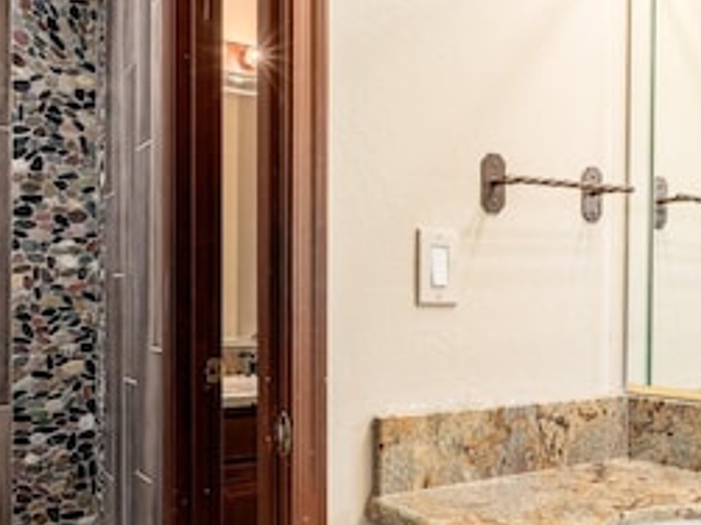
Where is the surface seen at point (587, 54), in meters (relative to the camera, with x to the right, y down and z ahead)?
(0.45, -0.39, 1.42)

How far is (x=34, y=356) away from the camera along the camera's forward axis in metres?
2.82

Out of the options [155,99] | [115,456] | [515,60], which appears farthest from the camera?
[115,456]

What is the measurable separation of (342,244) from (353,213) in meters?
0.05

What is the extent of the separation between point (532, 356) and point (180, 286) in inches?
43.0

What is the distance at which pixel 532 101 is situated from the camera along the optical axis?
4.39 feet

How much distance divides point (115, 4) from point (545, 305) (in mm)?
2049

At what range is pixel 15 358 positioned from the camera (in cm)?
279

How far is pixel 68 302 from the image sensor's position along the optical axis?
288 centimetres

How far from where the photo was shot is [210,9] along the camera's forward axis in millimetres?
2183

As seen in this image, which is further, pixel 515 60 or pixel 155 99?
pixel 155 99

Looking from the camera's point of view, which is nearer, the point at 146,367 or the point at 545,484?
the point at 545,484

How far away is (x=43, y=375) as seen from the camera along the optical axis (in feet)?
9.29

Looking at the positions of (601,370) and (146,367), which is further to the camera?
(146,367)

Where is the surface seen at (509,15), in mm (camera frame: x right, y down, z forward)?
(284, -425, 1323)

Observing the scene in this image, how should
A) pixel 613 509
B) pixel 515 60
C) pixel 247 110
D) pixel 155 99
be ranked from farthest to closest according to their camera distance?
pixel 247 110 → pixel 155 99 → pixel 515 60 → pixel 613 509

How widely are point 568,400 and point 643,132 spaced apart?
0.55 m

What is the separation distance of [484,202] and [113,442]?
74.1 inches

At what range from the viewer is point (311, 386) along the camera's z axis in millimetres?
1144

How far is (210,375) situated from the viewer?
2143 mm

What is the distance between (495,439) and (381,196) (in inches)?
17.7

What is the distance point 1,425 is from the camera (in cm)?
275

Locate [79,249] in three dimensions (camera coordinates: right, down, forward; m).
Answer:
(-0.94, -0.03, 2.91)
